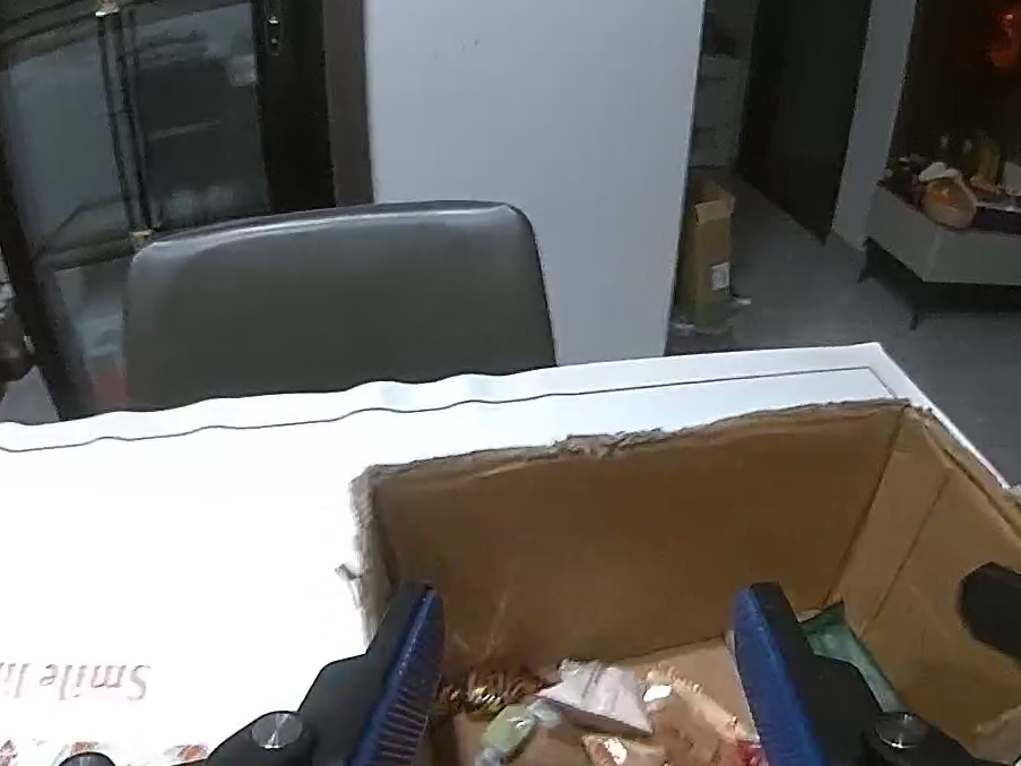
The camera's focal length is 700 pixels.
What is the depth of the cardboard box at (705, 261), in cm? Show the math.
True size: about 32.8 cm
Edge pixels: (701, 327), (711, 180)
Apparent size = sqrt((711 - 701)^2 + (327 - 180)^2) = 147 px
Distance = focal length * true size / apparent size = 700 * 32.8 / 147 = 156.2 cm
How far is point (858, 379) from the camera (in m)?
0.576
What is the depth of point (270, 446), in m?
0.463
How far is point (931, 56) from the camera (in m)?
1.947
